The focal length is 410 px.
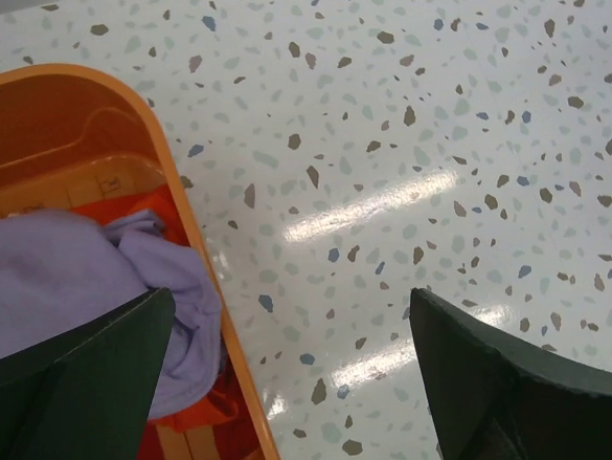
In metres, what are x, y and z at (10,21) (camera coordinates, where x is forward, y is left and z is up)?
(0.455, 0.330, 0.233)

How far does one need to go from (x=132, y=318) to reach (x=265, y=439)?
181mm

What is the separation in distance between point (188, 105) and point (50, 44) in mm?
168

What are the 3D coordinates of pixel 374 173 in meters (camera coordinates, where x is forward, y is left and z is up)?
(0.466, -0.078, 0.065)

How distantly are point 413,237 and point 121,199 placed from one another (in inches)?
12.15

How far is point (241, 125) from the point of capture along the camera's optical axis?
460 mm

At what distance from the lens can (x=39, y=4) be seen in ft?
1.509

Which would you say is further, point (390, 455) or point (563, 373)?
point (390, 455)

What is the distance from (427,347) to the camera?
0.126 meters

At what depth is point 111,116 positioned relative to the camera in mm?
339

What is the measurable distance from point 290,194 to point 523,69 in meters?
0.334

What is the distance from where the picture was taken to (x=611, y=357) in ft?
1.514

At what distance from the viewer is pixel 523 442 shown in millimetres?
70

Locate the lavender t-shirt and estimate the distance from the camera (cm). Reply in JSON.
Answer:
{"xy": [55, 287], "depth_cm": 25.8}

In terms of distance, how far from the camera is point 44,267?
10.50 inches

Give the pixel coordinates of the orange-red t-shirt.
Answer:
(130, 207)

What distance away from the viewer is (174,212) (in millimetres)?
308

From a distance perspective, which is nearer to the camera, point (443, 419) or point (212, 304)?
point (443, 419)
